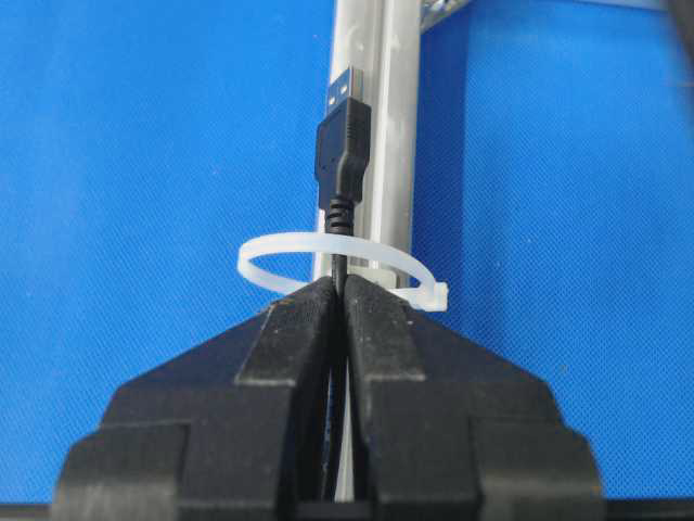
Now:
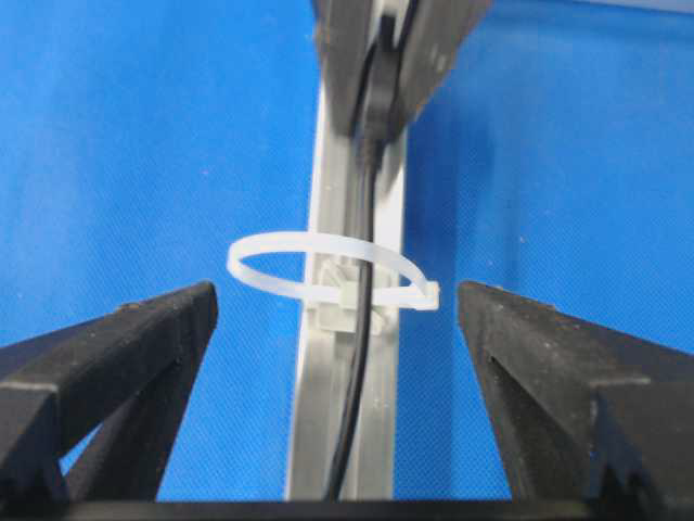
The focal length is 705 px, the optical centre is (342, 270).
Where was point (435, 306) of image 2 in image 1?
[443, 307]
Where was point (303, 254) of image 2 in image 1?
[310, 254]
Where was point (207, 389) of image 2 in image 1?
hidden
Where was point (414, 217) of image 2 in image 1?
[422, 217]
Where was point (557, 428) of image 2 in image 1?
on the gripper
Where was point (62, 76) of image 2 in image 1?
[70, 76]
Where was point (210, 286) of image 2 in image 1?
moved
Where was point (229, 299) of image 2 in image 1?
[238, 298]
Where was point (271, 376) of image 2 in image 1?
hidden
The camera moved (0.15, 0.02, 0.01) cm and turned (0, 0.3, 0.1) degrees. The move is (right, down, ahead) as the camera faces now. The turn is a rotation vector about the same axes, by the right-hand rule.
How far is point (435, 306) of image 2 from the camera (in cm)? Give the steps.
Match in image 1: (443, 307)
Lens distortion: small
Without the rotation = (443, 307) rotated by (0, -0.3, -0.1) degrees = (439, 307)
Disparity in x = 439 - 435 = 4 px, too small to triangulate
Depth by eye ≈ 19.9 cm
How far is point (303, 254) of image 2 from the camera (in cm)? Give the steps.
Match in image 1: (310, 254)
Lens distortion: small
Without the rotation = (310, 254) rotated by (0, -0.3, -0.1) degrees = (306, 254)
Disparity in x = 306 - 303 = 3 px, too small to triangulate
Depth by eye ≈ 24.6 cm
